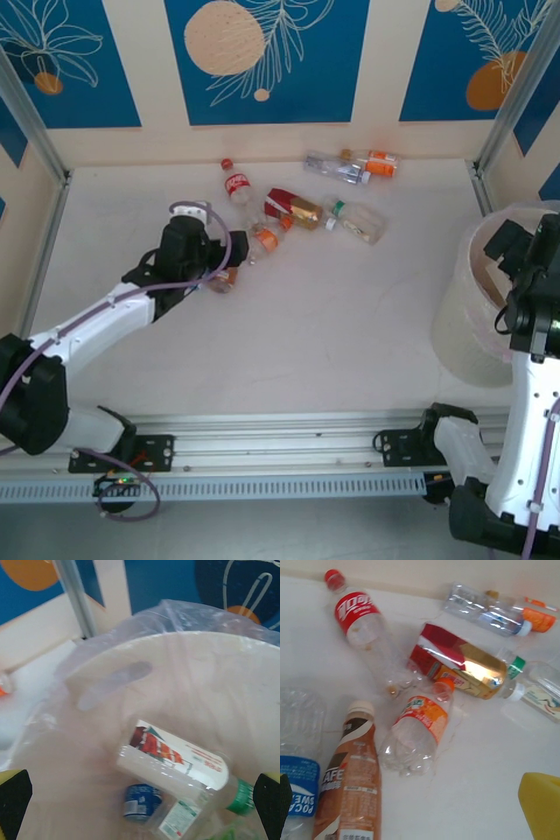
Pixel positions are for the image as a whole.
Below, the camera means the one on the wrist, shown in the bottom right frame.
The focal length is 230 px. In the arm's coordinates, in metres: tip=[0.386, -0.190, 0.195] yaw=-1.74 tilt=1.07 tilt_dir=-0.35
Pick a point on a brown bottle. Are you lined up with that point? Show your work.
Brown bottle: at (351, 787)
Spot straight below the gripper: (361, 818)
Gap right in the picture: about -0.010 m
Gap up in the picture: about 0.025 m
Picture right, in the arm's axes = (cos(yaw), sin(yaw)) = (cos(-1.74), sin(-1.74)) = (-0.168, -0.986)
Picture up, in the arm's axes = (-sin(yaw), cos(yaw)) = (0.986, -0.168)
Move = gap right * picture right + gap up * picture up = -0.010 * (-0.168, -0.986) + 0.025 * (0.986, -0.168) = (0.026, 0.006) m
Goal = tip + move = (0.386, -0.190) + (0.026, 0.006) = (0.412, -0.184) m
Length of the move = sqrt(0.026^2 + 0.006^2) = 0.027 m
Lined up (within 0.02 m)? 0.027 >= 0.02, so no
